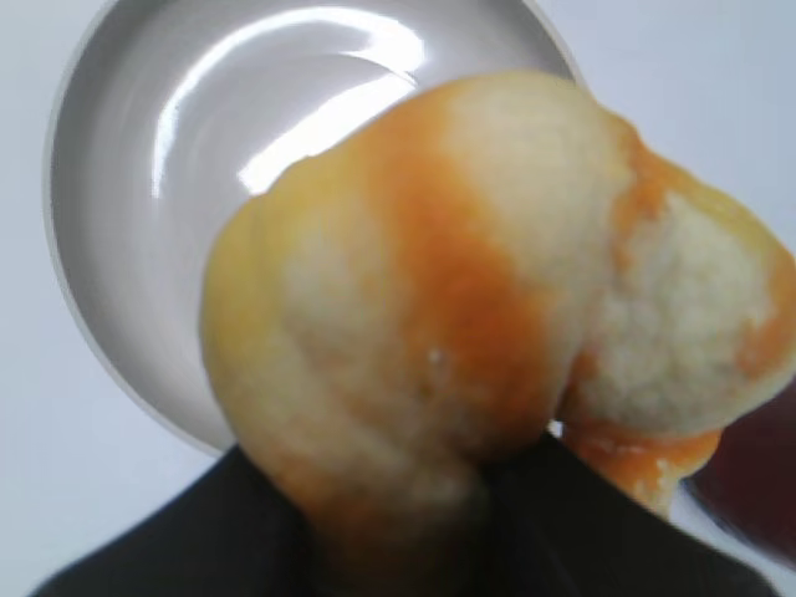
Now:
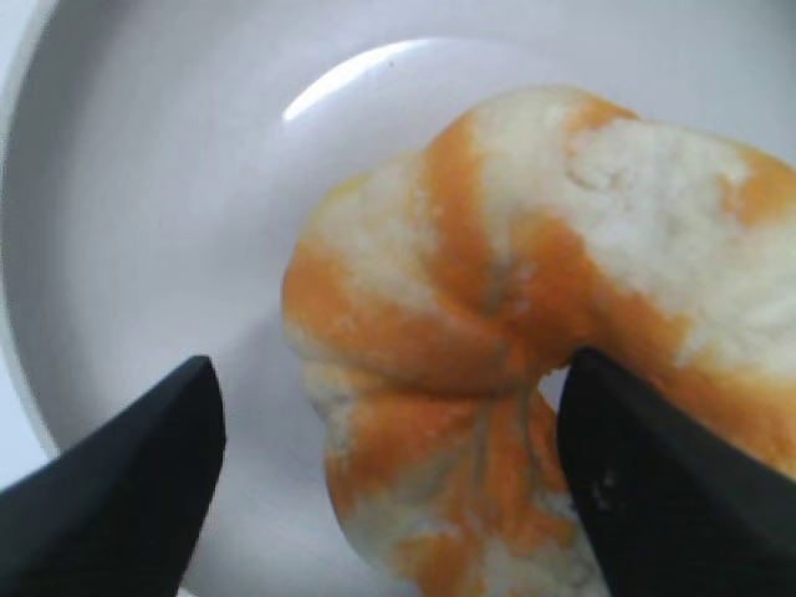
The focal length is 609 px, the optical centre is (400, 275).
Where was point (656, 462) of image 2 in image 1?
on the gripper
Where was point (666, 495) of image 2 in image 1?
on the gripper
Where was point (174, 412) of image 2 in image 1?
on the gripper
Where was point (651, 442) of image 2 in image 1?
on the gripper
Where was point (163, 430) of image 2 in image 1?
on the gripper
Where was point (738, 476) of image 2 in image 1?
on the gripper
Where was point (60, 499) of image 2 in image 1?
on the gripper
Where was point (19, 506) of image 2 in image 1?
on the gripper
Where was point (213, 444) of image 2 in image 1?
on the gripper
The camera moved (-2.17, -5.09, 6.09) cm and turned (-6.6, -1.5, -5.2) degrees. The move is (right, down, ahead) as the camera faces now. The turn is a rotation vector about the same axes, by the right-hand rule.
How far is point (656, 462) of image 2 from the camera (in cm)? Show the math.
Match in image 1: it moves with the camera, so can't triangulate
Depth by eye ≈ 8.4 cm
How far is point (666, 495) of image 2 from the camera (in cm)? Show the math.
Match in image 1: it moves with the camera, so can't triangulate
Depth by eye ≈ 8.1 cm
